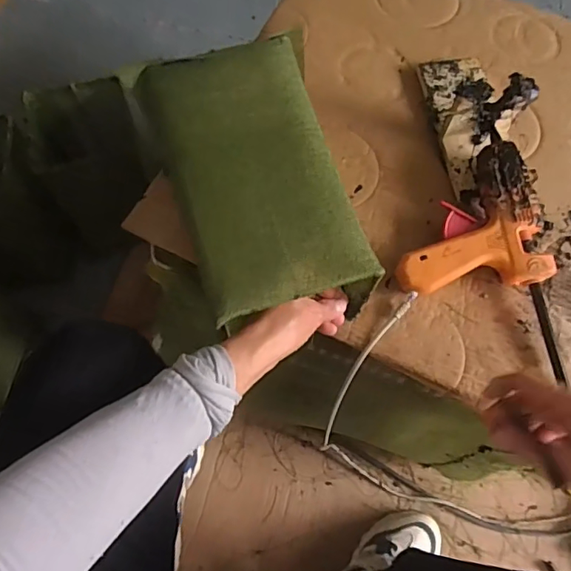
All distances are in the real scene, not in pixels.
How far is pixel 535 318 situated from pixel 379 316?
0.535ft

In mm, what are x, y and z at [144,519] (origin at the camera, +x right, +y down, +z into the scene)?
(-122, 202, 440)

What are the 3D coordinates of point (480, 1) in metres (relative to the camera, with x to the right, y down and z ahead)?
(0.275, -0.400, 0.719)

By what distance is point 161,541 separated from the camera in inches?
17.99

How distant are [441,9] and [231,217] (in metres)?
0.514

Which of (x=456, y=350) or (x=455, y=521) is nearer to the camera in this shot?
(x=456, y=350)

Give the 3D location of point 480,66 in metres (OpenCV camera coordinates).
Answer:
(0.248, -0.278, 0.647)

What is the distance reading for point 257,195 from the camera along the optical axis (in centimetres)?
42.1

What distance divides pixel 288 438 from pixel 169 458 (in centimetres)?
49.1

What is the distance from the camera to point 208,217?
421 mm

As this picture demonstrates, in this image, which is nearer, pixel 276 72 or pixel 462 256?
pixel 276 72

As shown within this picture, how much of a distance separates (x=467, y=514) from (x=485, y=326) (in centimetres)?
40.0

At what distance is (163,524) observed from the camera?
1.508ft

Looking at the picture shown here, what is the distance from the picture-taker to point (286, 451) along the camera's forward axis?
0.801m

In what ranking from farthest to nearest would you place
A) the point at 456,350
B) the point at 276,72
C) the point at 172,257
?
the point at 172,257 > the point at 456,350 > the point at 276,72

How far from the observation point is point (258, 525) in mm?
759

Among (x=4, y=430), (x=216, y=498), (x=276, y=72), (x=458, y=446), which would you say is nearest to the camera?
(x=4, y=430)

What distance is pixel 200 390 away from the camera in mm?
347

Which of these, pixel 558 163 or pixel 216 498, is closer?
pixel 558 163

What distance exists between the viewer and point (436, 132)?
605mm

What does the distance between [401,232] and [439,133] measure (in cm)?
13.4

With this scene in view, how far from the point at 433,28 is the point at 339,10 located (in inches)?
5.19

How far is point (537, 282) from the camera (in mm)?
545
